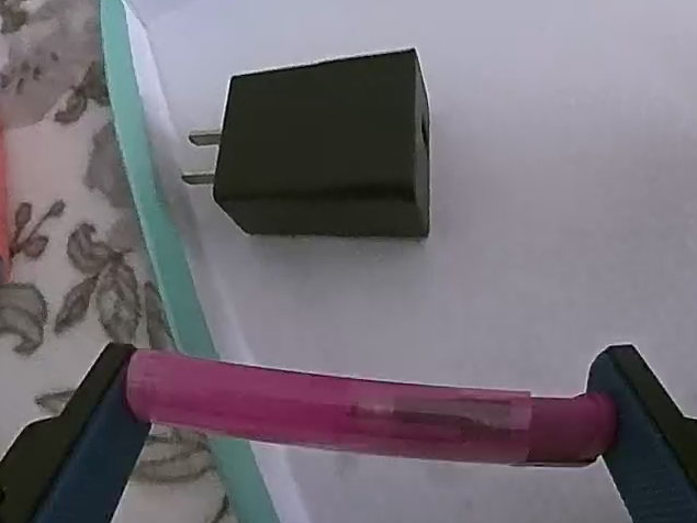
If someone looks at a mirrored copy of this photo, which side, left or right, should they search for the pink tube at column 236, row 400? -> right
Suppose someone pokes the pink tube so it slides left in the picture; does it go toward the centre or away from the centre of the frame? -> away from the centre
